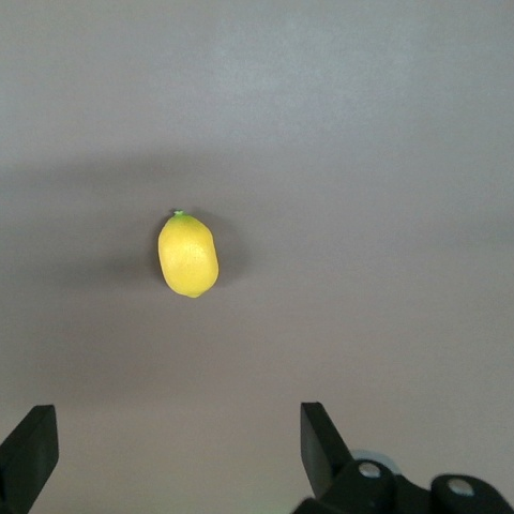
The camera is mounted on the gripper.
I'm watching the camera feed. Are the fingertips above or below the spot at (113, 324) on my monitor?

Below.

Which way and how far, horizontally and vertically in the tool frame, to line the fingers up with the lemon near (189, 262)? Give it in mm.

Left by 5 millimeters, up by 26 millimeters.

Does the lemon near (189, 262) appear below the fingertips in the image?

No.

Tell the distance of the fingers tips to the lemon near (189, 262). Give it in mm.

Roughly 257 millimeters.

